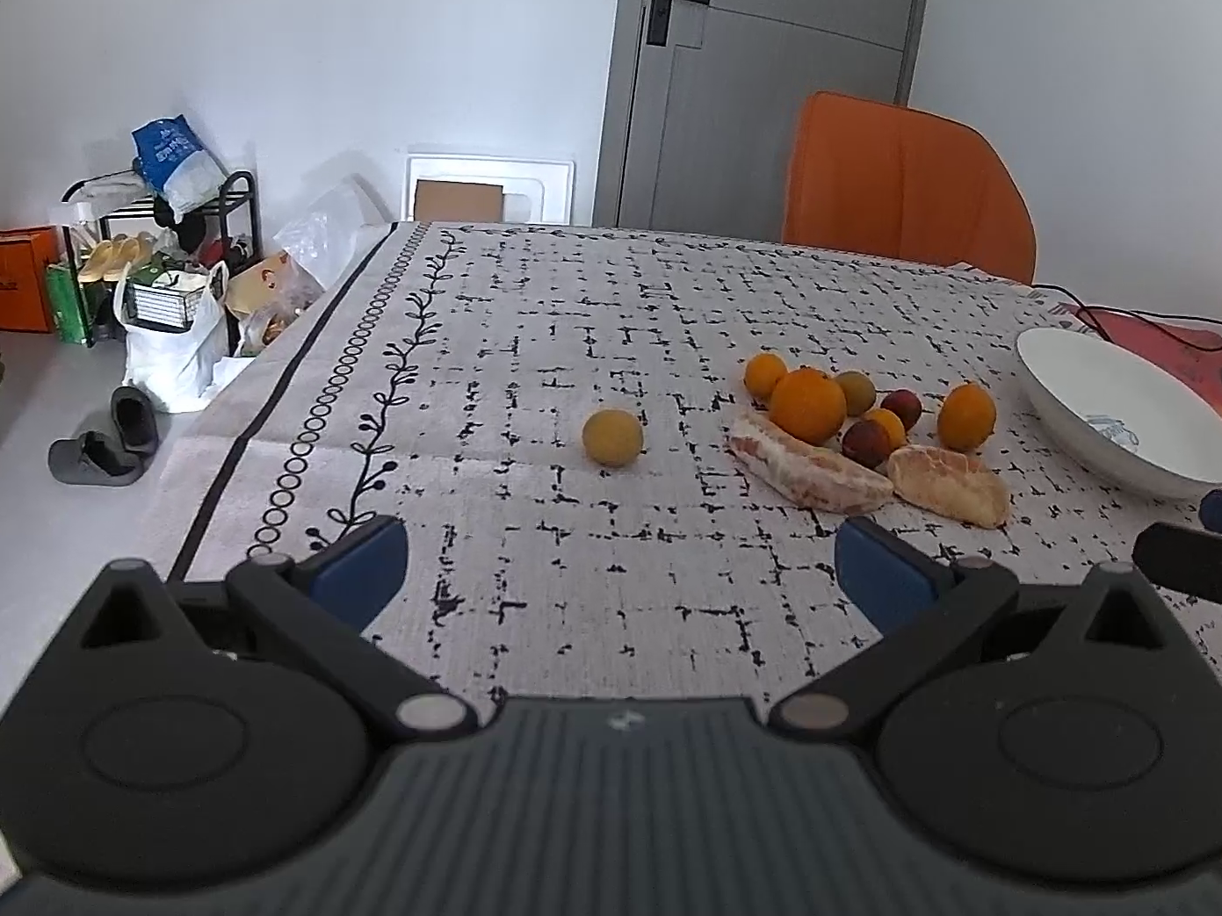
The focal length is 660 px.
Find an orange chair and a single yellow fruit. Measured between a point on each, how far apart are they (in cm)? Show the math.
Orange chair: at (904, 184), depth ~ 91.7 cm
Single yellow fruit: at (611, 436), depth ~ 29.7 cm
Difference in the image plane ~ 53.7 cm
Depth difference = 91.7 - 29.7 = 62.0 cm
Straight-line distance = sqrt(difference in the image plane**2 + depth difference**2) = sqrt(53.7**2 + 62.0**2) = 82.0 cm
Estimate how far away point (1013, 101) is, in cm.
126.9
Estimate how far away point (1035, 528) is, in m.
0.289
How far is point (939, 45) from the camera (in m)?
1.545
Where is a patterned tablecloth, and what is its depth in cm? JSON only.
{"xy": [544, 325], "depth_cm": 41.8}
